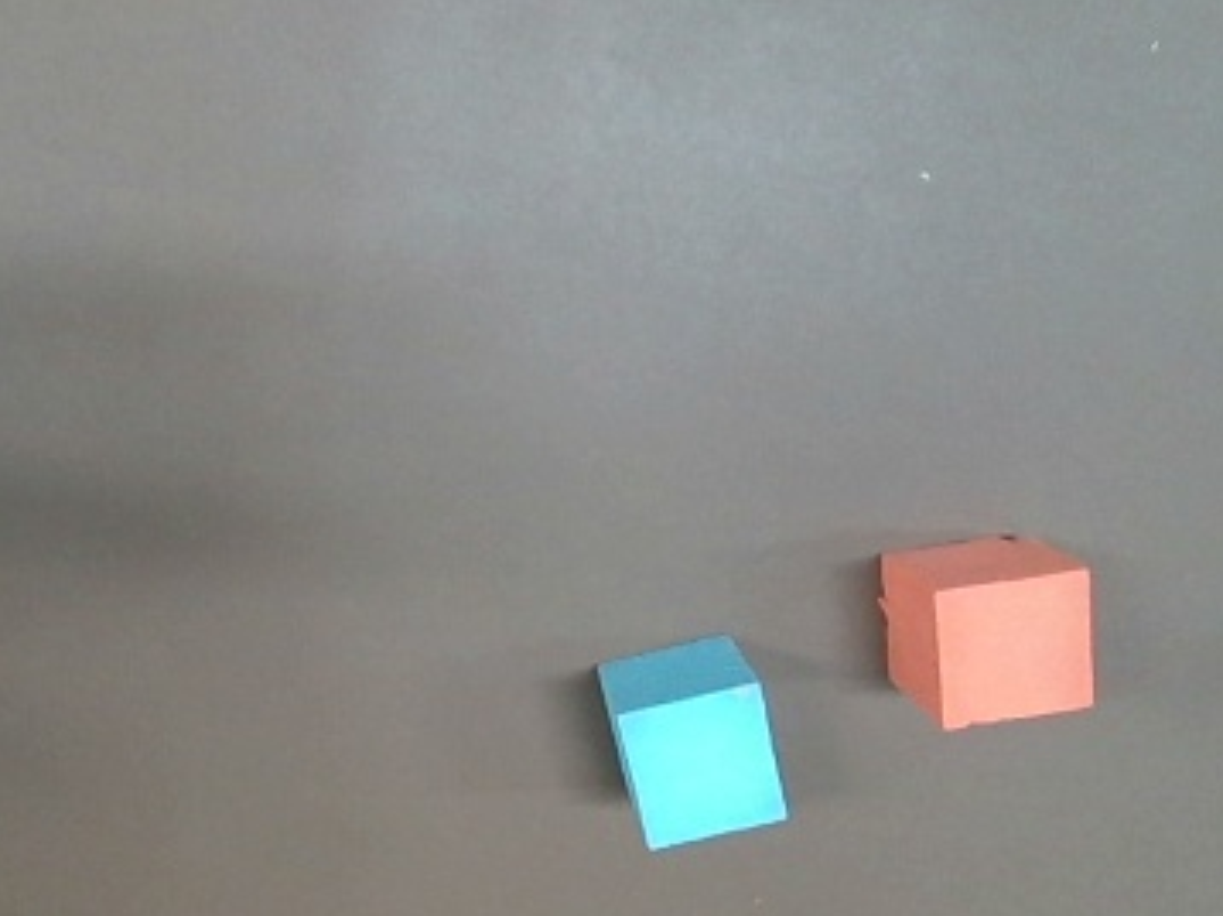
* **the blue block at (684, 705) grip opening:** 6cm
